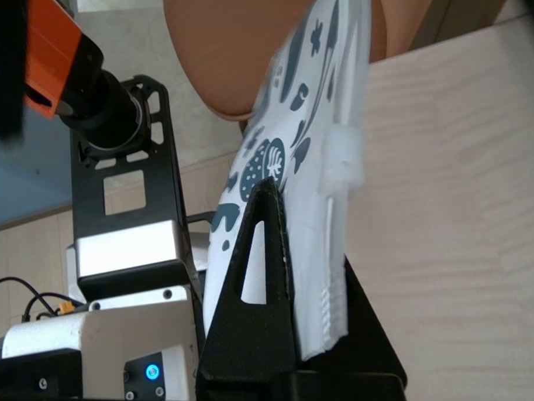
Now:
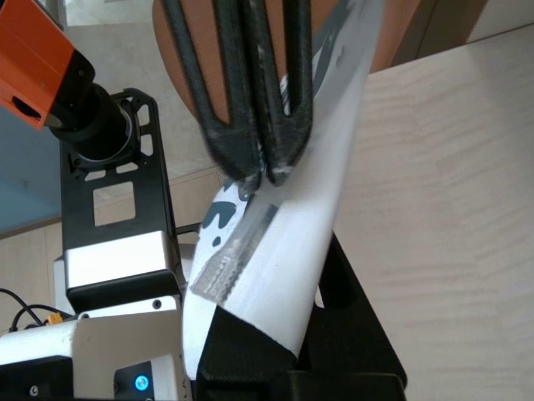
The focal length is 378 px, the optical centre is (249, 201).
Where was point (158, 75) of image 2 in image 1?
[169, 62]
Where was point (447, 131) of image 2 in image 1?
[470, 119]
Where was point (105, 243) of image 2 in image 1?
[116, 233]
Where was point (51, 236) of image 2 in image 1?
[63, 224]
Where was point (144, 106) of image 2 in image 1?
[155, 93]
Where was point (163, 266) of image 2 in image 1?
[173, 255]
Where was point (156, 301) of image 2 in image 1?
[167, 291]
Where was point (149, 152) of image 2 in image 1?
[159, 140]
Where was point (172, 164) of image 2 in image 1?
[183, 152]
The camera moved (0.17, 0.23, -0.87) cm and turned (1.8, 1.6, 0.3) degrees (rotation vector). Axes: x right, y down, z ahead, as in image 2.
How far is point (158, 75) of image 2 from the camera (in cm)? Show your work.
Same point in image 1: (169, 62)
Lens distortion: small
With the camera's turn undone = (169, 62) rotated by (-1.8, -1.6, -0.3) degrees = (158, 75)
Parallax in x = 158 - 158 = 0 px, too small to triangulate
Depth ≈ 150.9 cm
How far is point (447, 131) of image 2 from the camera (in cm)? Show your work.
Same point in image 1: (470, 119)
Lens distortion: small
With the camera's turn undone = (470, 119) rotated by (-1.8, -1.6, -0.3) degrees = (454, 131)
Parallax in x = 454 - 447 = 7 px, too small to triangulate
Depth ≈ 30.3 cm
